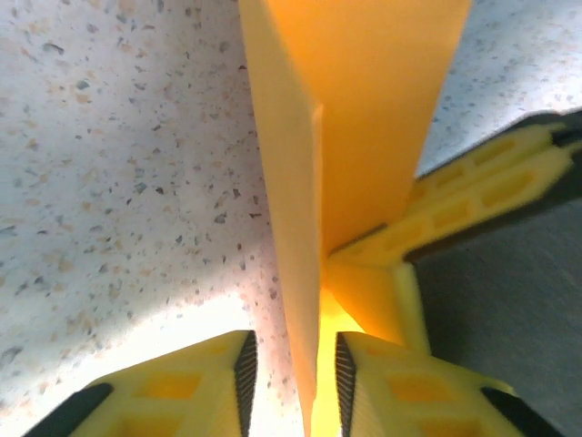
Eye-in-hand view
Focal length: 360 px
- The surface at <486, 386> — depth?
- Around 62 mm.
- In terms of distance from the camera, does the surface at <398, 191> exceed the surface at <272, 350>?
- Nope
- I'm checking: the surface at <281, 344> further than 56 mm from the camera?
- Yep
